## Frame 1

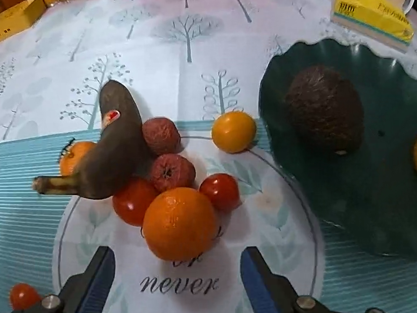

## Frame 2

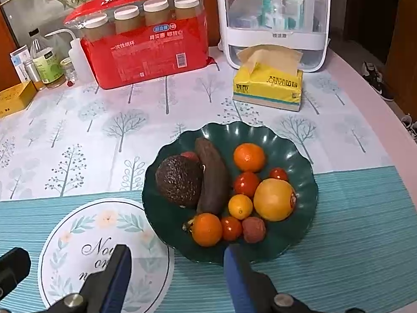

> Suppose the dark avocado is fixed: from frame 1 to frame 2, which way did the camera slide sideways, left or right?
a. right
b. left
a
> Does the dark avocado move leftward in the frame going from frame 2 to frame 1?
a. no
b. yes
a
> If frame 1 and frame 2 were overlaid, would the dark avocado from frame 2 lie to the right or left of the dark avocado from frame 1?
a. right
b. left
b
